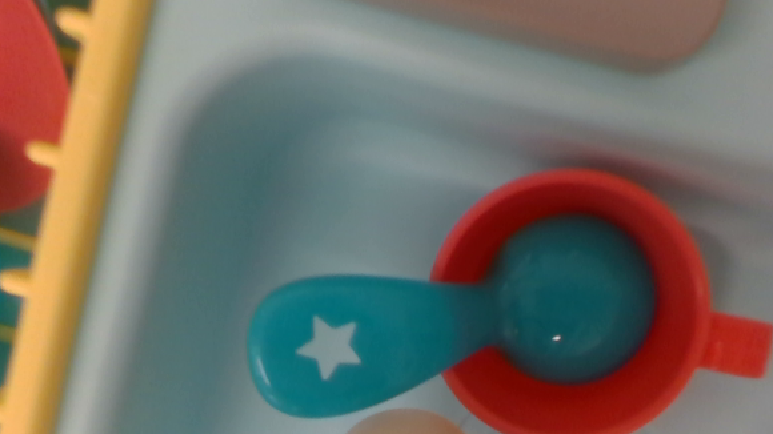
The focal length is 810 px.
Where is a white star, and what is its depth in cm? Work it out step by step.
Location: (328, 348)
Opposite edges: (324, 380), (333, 327)
Apparent span = √((333 − 324)² + (380 − 327)²) = 54 px
Real span ≈ 1.0 cm
Distance = focal length × real span ÷ apparent span = 810 × 1.0 ÷ 54 = 15.0 cm
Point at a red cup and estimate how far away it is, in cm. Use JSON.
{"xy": [689, 337], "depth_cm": 17.2}
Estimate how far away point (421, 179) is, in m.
0.214
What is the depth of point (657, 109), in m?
0.151
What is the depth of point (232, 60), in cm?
15.6
